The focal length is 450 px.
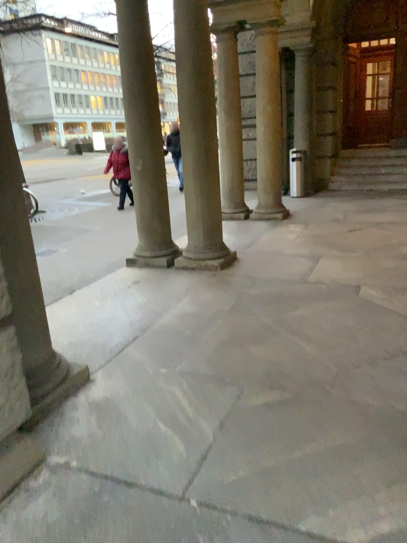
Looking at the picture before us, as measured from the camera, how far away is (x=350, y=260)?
4895 mm

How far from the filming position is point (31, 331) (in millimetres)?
2602

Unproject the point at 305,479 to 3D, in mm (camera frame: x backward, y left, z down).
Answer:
(-1943, -443, 923)

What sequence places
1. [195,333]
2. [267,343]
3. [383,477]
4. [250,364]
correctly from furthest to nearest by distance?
[195,333], [267,343], [250,364], [383,477]

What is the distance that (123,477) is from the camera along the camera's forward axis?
2027 millimetres

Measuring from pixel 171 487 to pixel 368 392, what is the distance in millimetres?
1243

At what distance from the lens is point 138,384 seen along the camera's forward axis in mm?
2785

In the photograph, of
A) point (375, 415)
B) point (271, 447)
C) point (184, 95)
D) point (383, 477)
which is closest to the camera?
point (383, 477)

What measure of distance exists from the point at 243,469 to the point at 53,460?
92 cm

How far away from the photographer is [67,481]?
79.7 inches

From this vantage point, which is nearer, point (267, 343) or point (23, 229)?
point (23, 229)

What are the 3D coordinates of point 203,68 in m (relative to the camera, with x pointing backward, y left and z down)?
(-4.64, -0.01, -2.04)

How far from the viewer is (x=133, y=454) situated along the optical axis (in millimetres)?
2164

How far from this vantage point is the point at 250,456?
2100 millimetres

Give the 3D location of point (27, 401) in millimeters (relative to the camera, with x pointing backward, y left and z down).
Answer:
(-2246, 874, 675)

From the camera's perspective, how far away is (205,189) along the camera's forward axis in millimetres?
4902

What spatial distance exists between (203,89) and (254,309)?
242 centimetres

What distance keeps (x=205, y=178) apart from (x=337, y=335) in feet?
7.76

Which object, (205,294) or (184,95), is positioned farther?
(184,95)

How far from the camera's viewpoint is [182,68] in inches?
184

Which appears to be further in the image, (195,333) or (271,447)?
(195,333)

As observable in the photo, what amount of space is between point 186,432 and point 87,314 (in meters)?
2.00

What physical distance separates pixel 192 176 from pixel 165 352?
2357mm
